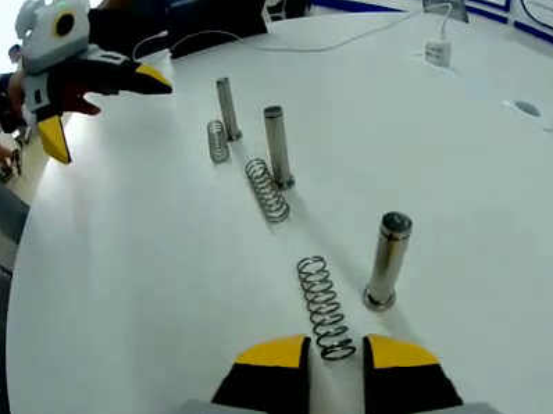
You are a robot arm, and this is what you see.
Between pixel (159,61) and the end spring seen at (321,300), what's the distance? [mm]
625
distance from camera to pixel (167,311)? [mm]
146
hey which is further back, pixel (331,285) or pixel (455,179)
pixel (455,179)
